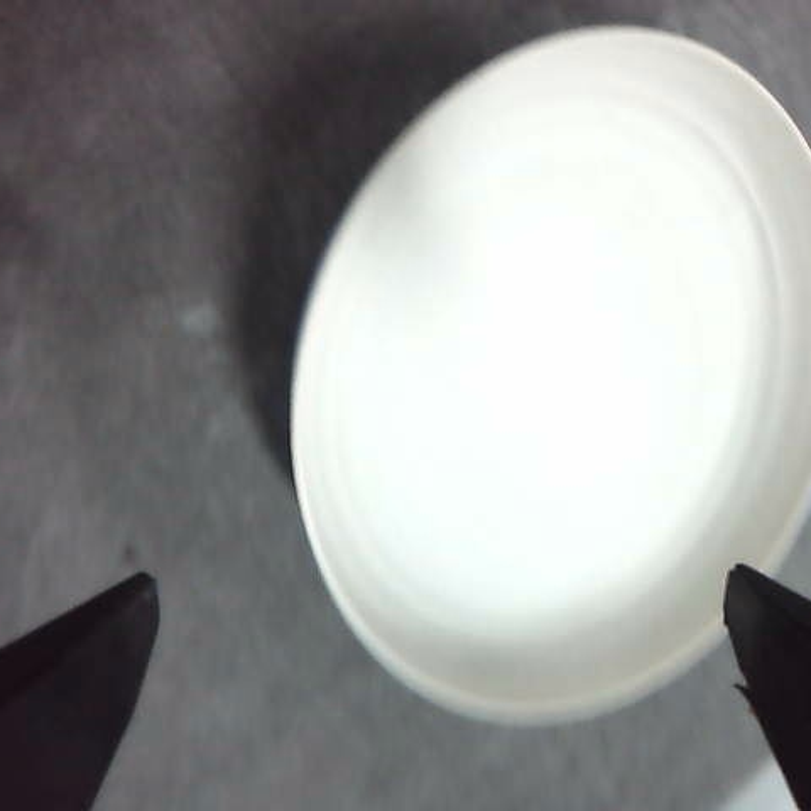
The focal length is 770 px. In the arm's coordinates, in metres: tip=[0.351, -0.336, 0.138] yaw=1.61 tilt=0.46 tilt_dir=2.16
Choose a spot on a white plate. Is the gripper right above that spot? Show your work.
White plate: pixel (570, 379)
Where the gripper would land: (319, 478)
Offset right in the picture ≈ 0.087 m
Offset up in the picture ≈ 0.023 m
Picture right, in the arm's axes = (cos(yaw), sin(yaw)) = (cos(1.61), sin(1.61)) = (-0.039, 0.999)
Picture up, in the arm's axes = (-sin(yaw), cos(yaw)) = (-0.999, -0.039)
Move = offset right * picture right + offset up * picture up = 0.087 * (-0.039, 0.999) + 0.023 * (-0.999, -0.039) = (-0.026, 0.086) m
New position = tip + move = (0.351, -0.336) + (-0.026, 0.086) = (0.325, -0.250) m
Length of the move = sqrt((-0.026)^2 + 0.086^2) = 0.090 m
Lined up (within 0.02 m)? 0.090 >= 0.02, so no
